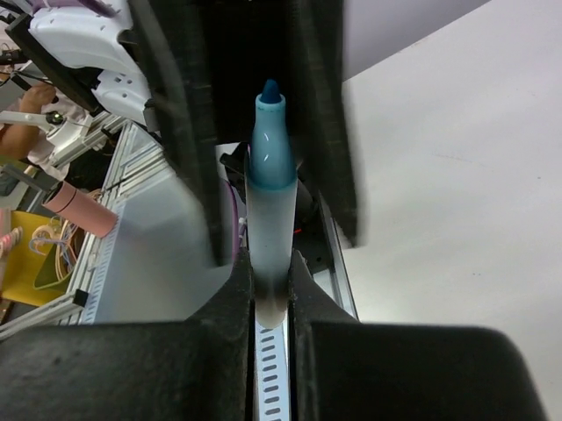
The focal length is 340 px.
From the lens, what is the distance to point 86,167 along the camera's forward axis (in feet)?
4.21

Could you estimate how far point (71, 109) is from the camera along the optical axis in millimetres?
1188

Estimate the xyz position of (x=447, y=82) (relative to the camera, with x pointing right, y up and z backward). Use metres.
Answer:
(0.242, 0.187, -0.490)

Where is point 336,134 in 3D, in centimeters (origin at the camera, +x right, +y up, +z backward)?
(1.3, 1.7, -7.8)

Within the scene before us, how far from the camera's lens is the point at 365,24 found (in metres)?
0.60

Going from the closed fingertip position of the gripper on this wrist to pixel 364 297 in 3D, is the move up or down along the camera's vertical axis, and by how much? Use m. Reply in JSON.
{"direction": "down", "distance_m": 0.074}

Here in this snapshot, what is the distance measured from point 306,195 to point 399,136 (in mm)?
158

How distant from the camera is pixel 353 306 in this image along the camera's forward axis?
0.38 metres

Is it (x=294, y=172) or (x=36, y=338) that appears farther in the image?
(x=294, y=172)

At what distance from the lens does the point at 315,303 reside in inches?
3.54

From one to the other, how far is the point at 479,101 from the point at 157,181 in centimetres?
63.5

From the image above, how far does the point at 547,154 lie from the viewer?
1.177 feet

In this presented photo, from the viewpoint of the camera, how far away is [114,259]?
68.9 centimetres

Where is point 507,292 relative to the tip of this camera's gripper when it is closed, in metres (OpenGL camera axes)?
(0.210, -0.053, -0.160)

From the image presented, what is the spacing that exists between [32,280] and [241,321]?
1.62 meters

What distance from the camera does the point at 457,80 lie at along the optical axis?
0.48 metres

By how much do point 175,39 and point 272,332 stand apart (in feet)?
1.24

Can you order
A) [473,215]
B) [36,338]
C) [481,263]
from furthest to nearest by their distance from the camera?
[473,215] > [481,263] > [36,338]

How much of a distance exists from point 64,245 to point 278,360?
127.3 centimetres

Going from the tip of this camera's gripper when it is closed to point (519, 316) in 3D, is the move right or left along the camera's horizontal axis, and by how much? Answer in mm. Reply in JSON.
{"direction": "right", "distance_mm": 210}

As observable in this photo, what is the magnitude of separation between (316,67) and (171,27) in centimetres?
3.6

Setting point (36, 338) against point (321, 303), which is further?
point (321, 303)

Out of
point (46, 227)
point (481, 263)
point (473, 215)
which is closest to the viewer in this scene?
point (481, 263)

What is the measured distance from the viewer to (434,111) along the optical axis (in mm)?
473

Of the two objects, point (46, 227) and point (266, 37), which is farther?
point (46, 227)

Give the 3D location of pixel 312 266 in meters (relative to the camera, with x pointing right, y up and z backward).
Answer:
(0.041, -0.068, -0.426)

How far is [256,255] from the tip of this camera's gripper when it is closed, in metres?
0.04
